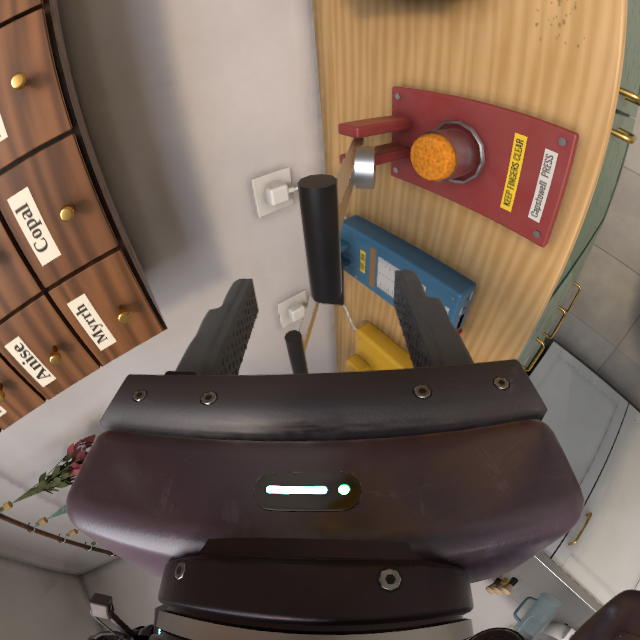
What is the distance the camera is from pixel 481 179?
0.349 metres

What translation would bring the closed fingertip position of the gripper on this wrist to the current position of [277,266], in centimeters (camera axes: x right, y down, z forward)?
(-9.8, -10.6, 55.3)

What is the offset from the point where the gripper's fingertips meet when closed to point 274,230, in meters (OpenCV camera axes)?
(-0.098, -0.173, 0.491)

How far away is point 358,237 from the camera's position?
1.906ft

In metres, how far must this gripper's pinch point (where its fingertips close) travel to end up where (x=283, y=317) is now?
0.655

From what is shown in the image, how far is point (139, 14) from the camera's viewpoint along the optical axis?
0.842 ft

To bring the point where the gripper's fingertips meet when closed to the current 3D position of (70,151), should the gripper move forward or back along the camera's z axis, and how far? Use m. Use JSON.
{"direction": "forward", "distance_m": 0.047}

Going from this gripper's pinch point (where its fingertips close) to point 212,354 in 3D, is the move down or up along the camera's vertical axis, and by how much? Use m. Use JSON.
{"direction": "down", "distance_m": 0.027}

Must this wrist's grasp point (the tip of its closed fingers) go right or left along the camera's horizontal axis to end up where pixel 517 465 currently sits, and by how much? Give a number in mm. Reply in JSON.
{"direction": "right", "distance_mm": 36}

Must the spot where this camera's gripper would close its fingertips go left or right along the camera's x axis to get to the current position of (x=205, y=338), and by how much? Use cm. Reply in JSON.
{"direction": "left", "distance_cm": 4.5}

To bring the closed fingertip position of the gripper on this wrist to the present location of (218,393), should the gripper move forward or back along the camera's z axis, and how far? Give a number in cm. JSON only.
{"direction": "back", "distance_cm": 8.9}

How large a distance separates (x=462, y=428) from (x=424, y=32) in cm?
47.3

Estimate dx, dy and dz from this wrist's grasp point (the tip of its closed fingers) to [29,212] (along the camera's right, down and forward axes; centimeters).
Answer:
(-28.7, -9.0, 4.8)

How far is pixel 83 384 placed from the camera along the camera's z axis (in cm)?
54.7

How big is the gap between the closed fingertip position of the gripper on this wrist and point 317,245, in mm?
48

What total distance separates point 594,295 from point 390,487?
4.634 ft

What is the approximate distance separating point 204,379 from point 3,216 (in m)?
0.335

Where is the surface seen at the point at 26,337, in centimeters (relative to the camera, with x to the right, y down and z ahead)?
(-34.6, 2.1, 26.8)

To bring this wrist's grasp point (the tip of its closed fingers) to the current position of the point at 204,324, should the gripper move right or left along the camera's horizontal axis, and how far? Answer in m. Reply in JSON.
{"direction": "left", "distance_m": 0.049}

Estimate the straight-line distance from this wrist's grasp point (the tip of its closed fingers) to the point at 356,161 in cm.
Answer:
19.4
